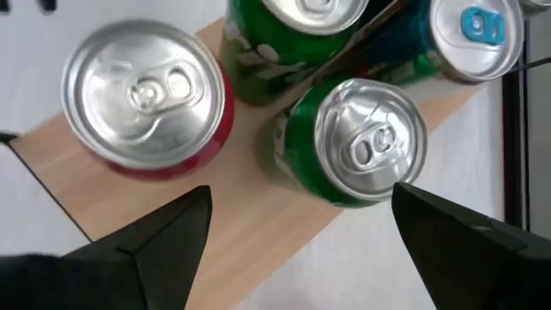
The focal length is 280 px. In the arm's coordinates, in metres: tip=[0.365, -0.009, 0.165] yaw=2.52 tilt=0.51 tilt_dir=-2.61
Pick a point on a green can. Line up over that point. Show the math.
Green can: pixel (366, 146)
Spot straight below the gripper: (254, 192)
Gap right in the image ≈ 0.027 m
Gap up in the image ≈ 0.023 m
Image right, in the arm's axes = (cos(yaw), sin(yaw)) = (cos(2.52), sin(2.52)) = (-0.813, 0.582)
Image up, in the arm's axes = (-sin(yaw), cos(yaw)) = (-0.582, -0.813)
Move = gap right × image right + gap up × image up = 0.027 × (-0.813, 0.582) + 0.023 × (-0.582, -0.813) = (-0.035, -0.003) m
New position = tip + move = (0.365, -0.009) + (-0.035, -0.003) = (0.330, -0.012) m
Length of the move = √((-0.035)² + (-0.003)²) = 0.035 m
Already lined up (within 0.02 m)? 0.035 ≥ 0.02, so no
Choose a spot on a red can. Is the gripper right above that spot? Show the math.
Red can: pixel (142, 96)
Spot straight below the gripper: (254, 192)
Gap right in the image ≈ -0.058 m
Gap up in the image ≈ 0.037 m
Image right, in the arm's axes = (cos(yaw), sin(yaw)) = (cos(2.52), sin(2.52)) = (-0.813, 0.582)
Image up, in the arm's axes = (-sin(yaw), cos(yaw)) = (-0.582, -0.813)
Move = gap right × image right + gap up × image up = -0.058 × (-0.813, 0.582) + 0.037 × (-0.582, -0.813) = (0.026, -0.064) m
New position = tip + move = (0.365, -0.009) + (0.026, -0.064) = (0.391, -0.073) m
Length of the move = √(0.026² + (-0.064)²) = 0.069 m
Lined up (within 0.02 m)? 0.069 ≥ 0.02, so no
